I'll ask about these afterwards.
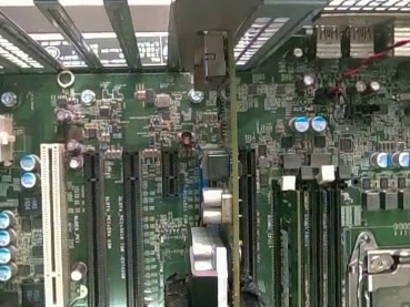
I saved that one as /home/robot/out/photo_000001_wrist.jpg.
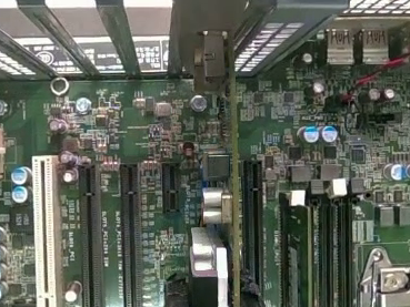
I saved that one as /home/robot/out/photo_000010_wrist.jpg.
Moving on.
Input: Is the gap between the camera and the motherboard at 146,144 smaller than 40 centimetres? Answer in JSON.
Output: {"answer": true}
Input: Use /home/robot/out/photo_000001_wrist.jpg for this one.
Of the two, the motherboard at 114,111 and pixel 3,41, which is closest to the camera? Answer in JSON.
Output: {"answer": "pixel 3,41"}
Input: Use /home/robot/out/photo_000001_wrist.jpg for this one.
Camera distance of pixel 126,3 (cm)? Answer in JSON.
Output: {"answer_cm": 13.2}
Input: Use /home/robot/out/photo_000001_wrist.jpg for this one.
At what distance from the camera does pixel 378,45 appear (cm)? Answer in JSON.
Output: {"answer_cm": 23.6}
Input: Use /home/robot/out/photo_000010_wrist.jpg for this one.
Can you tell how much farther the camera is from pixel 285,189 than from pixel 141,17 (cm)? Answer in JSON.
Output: {"answer_cm": 10.0}
